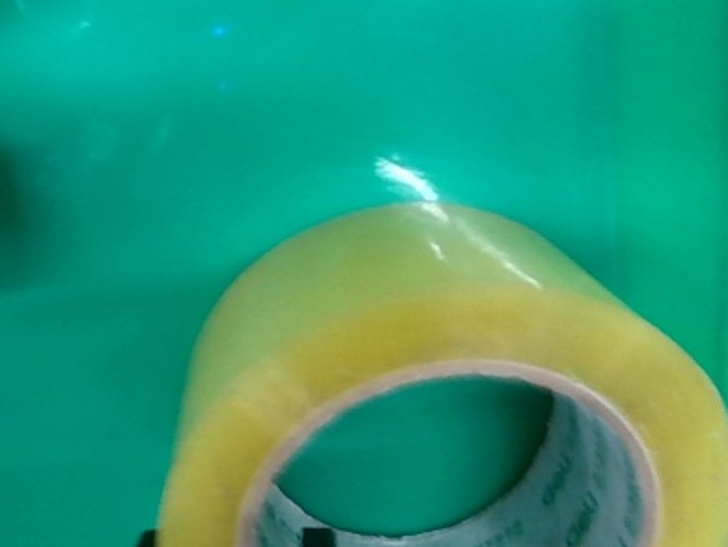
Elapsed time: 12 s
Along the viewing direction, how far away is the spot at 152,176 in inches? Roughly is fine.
6
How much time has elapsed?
12 seconds have elapsed.
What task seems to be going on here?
The gripper seems to be approaching the roll, perhaps to pick it up.
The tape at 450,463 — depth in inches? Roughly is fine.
7
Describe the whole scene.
A large roll of clear, yellowish packing tape sits on a shiny green surface, partly cut off by the edge of the photo. Its pale cardboard core has printing on the inside, and small black parts show at the bottom edge.
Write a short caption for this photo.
Roll of clear yellowish tape on green
